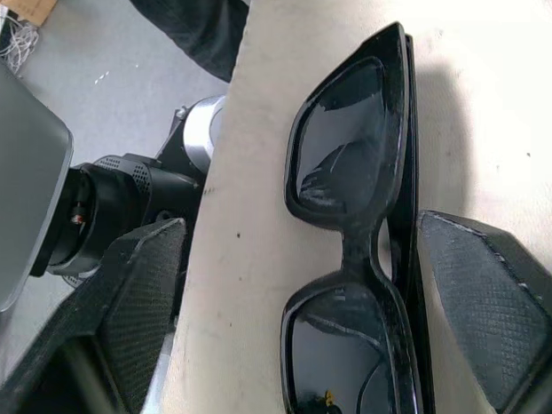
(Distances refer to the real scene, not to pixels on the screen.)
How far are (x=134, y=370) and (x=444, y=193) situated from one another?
100mm

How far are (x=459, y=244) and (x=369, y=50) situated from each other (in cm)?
7.0

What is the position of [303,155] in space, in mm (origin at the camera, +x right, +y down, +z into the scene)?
(10, -19, 135)

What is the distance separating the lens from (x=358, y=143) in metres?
0.114

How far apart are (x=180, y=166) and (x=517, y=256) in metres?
0.284

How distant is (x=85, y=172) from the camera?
253 mm

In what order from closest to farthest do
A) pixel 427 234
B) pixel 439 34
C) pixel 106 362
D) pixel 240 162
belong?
pixel 106 362
pixel 427 234
pixel 439 34
pixel 240 162

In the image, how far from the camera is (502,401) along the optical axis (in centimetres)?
6.8

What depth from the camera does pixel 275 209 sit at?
0.144 metres

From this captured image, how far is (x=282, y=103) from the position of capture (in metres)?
0.155

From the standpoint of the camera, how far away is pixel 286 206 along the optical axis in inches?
5.34

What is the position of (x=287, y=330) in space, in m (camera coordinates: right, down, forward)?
(0.004, 0.042, 0.120)

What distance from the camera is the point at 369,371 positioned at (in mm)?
95

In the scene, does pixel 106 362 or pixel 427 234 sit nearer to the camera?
pixel 106 362

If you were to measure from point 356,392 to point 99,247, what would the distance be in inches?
8.27

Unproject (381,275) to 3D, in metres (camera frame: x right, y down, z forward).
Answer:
(0.028, 0.019, 0.096)

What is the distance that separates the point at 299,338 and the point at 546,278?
72 millimetres

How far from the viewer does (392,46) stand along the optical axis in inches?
4.31

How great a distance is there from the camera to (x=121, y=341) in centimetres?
6.2

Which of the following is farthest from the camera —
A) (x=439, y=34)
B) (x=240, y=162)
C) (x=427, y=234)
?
(x=240, y=162)

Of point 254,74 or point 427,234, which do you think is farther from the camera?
point 254,74

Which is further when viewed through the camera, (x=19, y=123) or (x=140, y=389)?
(x=19, y=123)

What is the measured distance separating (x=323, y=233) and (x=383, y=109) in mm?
48
